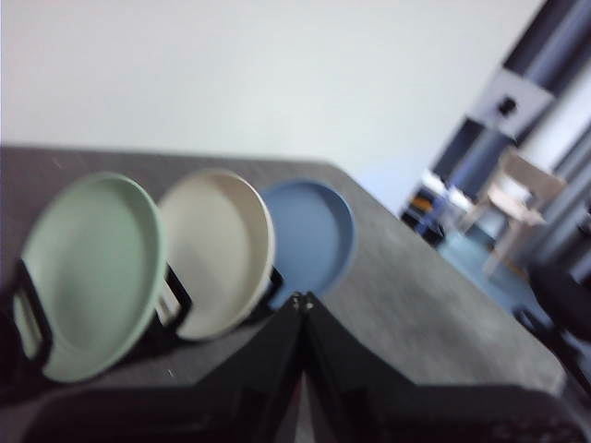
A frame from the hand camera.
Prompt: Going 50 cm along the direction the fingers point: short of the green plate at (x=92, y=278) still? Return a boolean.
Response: false

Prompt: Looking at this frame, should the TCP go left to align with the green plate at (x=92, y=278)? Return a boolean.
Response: true

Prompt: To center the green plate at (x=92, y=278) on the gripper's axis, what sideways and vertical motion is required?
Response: left: 20.9 cm, down: 12.8 cm

